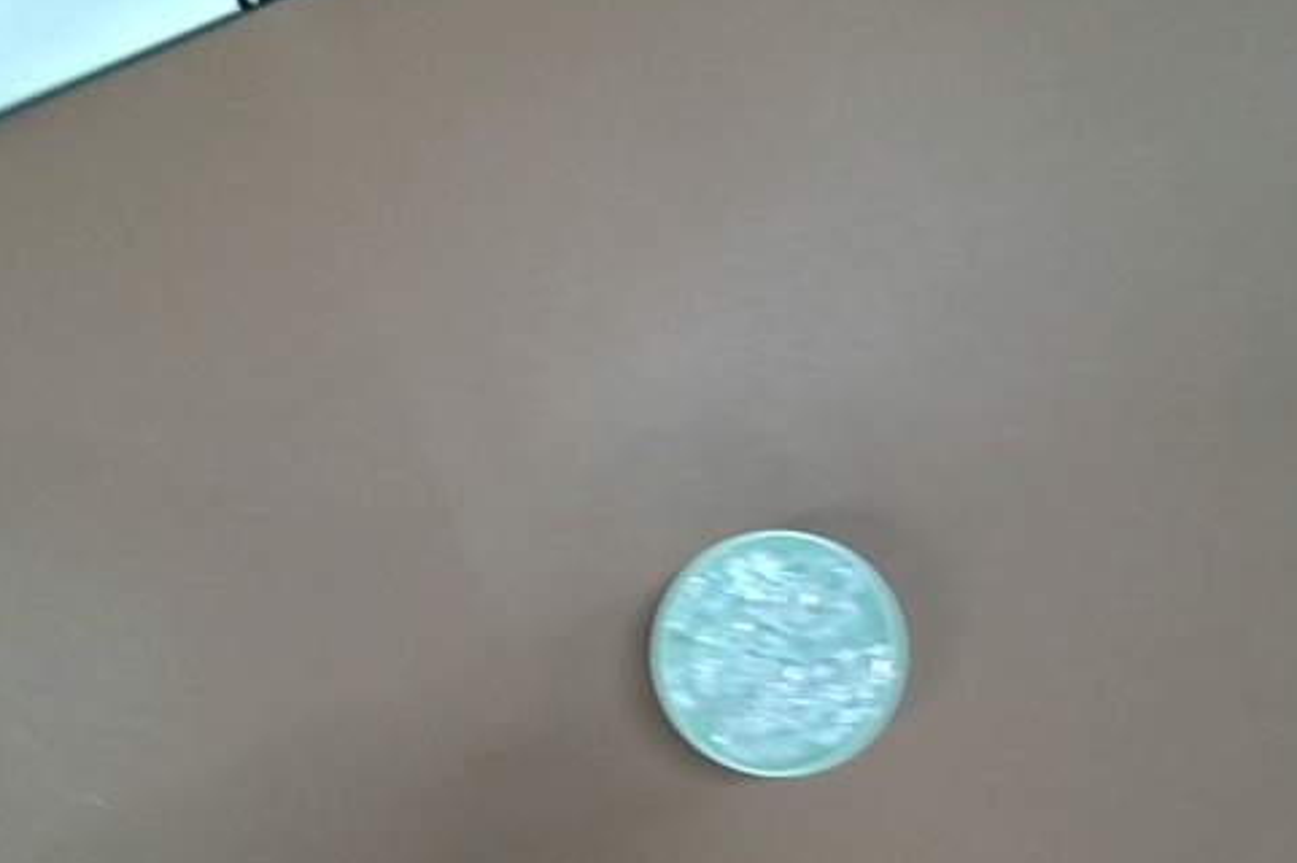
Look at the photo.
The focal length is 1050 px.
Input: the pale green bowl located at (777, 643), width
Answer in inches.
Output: Roughly 5.5 inches
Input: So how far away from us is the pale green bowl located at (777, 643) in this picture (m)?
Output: Roughly 0.578 metres
